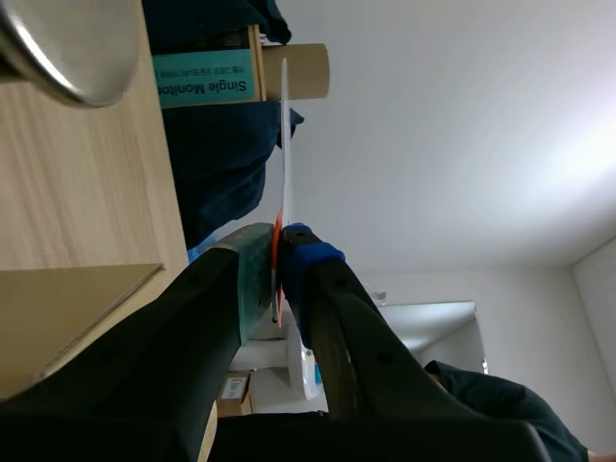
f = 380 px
Query: Please determine whether the spot at x=136, y=172 is closer to the camera than the spot at x=378, y=169. Reply YES or NO.
Result: YES
Query: Which is farther from the spot the photo was taken from, the spot at x=542, y=155 or the spot at x=592, y=413?
Result: The spot at x=592, y=413
Query: Range to the spot at x=248, y=358? Round it.
Result: About 7 ft
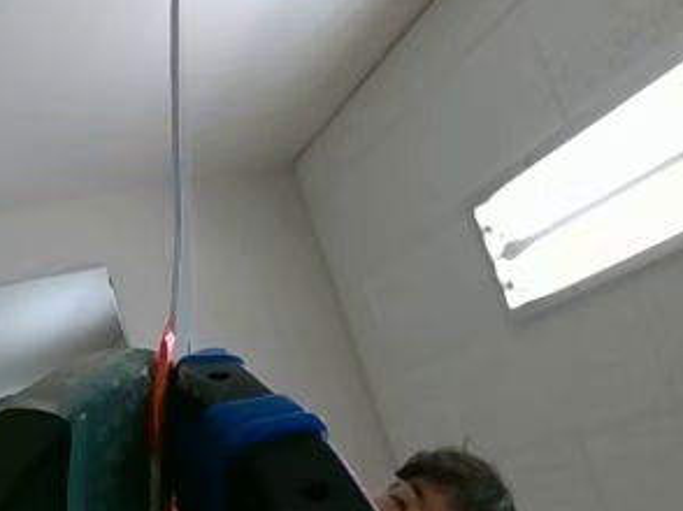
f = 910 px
Query: Please determine whether the spot at x=84, y=10 is closer to the camera than the spot at x=351, y=82. Reply YES or NO.
Result: YES
Query: Which is farther from the spot the photo was taken from, the spot at x=252, y=293 or the spot at x=521, y=205?
Result: The spot at x=252, y=293
Query: Range to the spot at x=377, y=108? Round it.
Result: About 7 ft
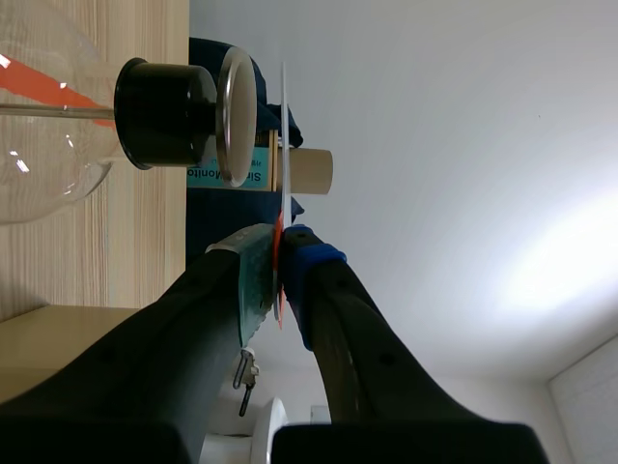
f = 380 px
Query: Please determine whether the spot at x=334, y=146 is closer to the camera than the spot at x=519, y=361. Reply YES or NO.
Result: YES
Query: Which is farther from the spot the photo was taken from, the spot at x=124, y=249 or the spot at x=569, y=115?
Result: The spot at x=569, y=115
Query: Range to the spot at x=458, y=190? Round it.
Result: About 4 ft
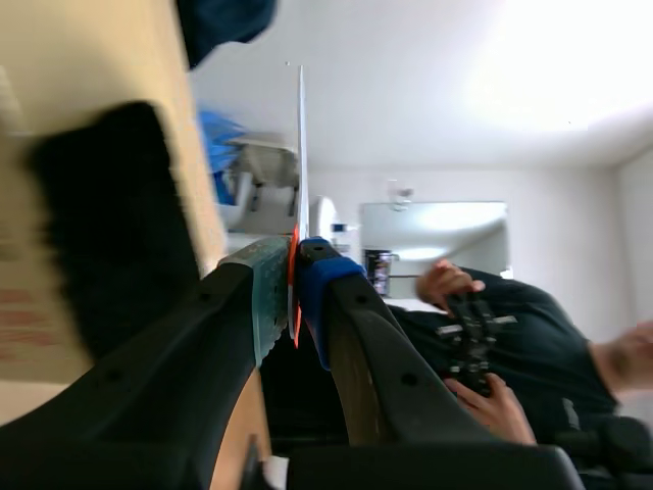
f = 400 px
Query: Please determine whether the spot at x=261, y=87 is closer to the camera than the spot at x=449, y=238. Reply YES or NO.
Result: YES
Query: Which is farther from the spot the photo was taken from, the spot at x=317, y=46 or the spot at x=516, y=170?
Result: The spot at x=516, y=170
Query: Range to the spot at x=628, y=106? Round it.
Result: About 5 ft
